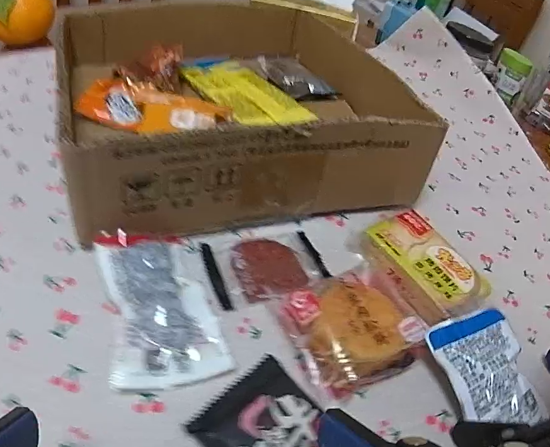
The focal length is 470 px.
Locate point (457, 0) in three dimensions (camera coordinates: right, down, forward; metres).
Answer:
(0.668, -0.793, 1.438)

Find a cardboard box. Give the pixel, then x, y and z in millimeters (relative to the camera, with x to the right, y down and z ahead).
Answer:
(247,176), at (-15, -28, 273)

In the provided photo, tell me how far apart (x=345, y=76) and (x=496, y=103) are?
0.240 metres

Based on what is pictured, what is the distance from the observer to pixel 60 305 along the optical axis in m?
0.233

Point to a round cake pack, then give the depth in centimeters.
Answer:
[355,327], 23.9 centimeters

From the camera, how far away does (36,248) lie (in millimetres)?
259

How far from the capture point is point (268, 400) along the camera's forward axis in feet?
0.668

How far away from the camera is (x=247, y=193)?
0.283 metres

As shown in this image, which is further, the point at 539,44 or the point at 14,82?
the point at 539,44

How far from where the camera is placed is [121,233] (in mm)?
259

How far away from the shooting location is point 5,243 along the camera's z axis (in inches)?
10.08

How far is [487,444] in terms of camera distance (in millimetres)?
197

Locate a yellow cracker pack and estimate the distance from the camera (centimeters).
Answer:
(430, 264), 29.2 centimeters

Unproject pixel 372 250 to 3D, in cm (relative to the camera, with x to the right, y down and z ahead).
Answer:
(6.3, 1.6, 30.0)

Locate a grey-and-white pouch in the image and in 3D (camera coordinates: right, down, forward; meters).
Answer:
(153, 314), at (-0.061, 0.045, 0.226)

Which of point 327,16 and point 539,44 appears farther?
point 539,44

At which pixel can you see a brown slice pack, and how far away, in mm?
(266, 270), 276 mm

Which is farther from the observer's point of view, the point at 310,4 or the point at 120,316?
the point at 310,4

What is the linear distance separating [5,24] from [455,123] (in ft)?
1.704

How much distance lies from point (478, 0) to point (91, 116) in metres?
1.492

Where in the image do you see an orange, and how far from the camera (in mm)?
(21, 15), 439 mm

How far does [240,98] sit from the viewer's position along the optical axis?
0.374m

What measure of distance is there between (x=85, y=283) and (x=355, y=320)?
0.151 meters
